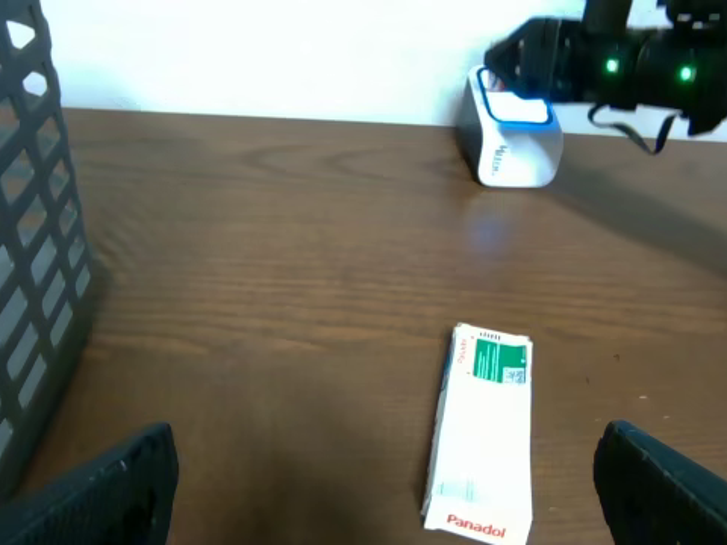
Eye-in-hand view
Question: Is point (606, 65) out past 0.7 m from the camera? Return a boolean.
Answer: False

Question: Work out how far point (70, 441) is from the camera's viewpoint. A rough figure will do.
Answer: 27 cm.

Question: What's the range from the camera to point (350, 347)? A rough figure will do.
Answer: 34 cm.

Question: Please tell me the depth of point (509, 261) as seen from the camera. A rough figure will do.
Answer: 42 cm.

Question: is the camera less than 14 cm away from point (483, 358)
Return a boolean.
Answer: False

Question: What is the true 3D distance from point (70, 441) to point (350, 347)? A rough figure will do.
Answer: 17 cm.

